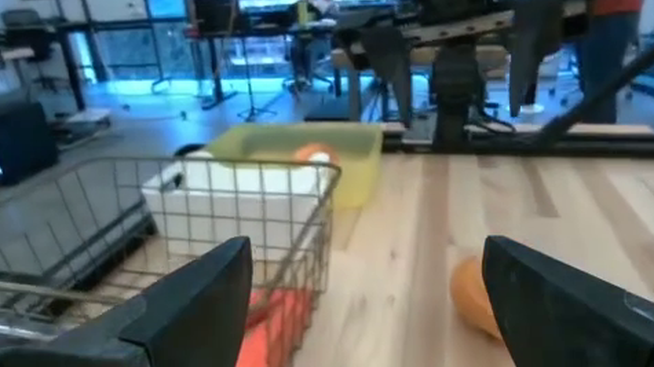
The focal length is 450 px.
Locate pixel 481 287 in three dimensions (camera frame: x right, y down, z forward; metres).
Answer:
(0.122, 0.083, 0.352)

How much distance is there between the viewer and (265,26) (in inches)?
146.27

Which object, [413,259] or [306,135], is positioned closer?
[413,259]

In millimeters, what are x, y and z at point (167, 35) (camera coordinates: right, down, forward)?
(-1548, -1442, 4296)

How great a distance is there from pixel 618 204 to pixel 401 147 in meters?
0.337

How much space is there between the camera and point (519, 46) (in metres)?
0.296

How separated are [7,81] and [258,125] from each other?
151.76 inches

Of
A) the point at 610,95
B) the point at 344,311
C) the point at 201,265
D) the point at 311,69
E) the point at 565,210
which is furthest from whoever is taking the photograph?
the point at 311,69

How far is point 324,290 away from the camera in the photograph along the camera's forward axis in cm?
43.7

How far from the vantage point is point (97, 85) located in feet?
15.076

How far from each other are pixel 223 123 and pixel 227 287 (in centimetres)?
393.3

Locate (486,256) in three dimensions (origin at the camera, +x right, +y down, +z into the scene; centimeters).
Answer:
(3.8, 1.7, 10.5)

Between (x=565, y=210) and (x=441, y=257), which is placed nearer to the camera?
(x=441, y=257)

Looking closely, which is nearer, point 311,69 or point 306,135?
point 306,135

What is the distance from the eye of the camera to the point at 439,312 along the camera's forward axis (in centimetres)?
39.7

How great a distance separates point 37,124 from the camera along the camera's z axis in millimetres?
3416

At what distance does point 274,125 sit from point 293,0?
11.536 ft

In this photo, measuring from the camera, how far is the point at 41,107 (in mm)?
3426

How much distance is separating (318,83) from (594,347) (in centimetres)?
444.9

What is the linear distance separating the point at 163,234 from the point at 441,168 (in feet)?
1.389

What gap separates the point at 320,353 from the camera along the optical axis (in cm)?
36.2

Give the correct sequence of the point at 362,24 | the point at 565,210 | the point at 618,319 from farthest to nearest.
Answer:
the point at 565,210
the point at 362,24
the point at 618,319

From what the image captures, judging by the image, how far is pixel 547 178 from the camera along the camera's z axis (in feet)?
2.111
